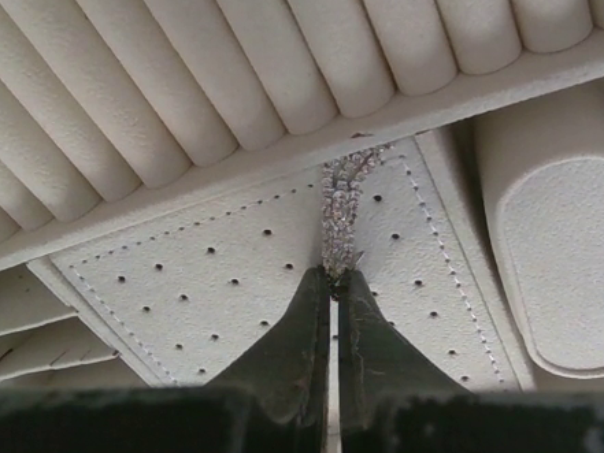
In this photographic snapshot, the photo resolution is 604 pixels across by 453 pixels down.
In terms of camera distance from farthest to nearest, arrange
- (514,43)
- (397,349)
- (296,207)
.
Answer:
1. (296,207)
2. (514,43)
3. (397,349)

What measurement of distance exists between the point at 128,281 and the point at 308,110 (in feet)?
0.230

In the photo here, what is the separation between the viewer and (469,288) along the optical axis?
0.479 ft

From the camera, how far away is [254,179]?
0.131 meters

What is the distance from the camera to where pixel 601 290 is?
128 mm

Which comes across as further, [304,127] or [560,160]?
[304,127]

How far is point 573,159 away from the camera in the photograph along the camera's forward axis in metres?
0.107

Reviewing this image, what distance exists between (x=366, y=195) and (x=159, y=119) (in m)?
0.051

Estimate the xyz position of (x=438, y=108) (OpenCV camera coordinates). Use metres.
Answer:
(0.027, -0.023, 0.115)

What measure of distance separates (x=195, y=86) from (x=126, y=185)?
0.110 feet

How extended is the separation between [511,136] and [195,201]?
0.072 metres

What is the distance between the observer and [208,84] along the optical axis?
12.8 centimetres

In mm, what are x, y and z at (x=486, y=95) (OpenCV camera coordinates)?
(36, -25, 111)

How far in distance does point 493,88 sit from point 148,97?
0.245 feet

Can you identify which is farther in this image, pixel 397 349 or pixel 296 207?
pixel 296 207

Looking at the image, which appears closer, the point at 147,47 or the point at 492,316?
the point at 147,47

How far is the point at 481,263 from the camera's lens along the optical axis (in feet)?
0.451

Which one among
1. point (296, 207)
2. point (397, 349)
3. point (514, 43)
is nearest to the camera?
point (397, 349)

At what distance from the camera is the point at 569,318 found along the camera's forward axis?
135 millimetres

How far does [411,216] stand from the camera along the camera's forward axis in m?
0.135

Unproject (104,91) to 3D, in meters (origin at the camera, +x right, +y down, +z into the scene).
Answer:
(-0.043, -0.030, 0.132)

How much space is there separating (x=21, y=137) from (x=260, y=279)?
0.067m

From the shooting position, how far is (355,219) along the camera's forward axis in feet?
0.454
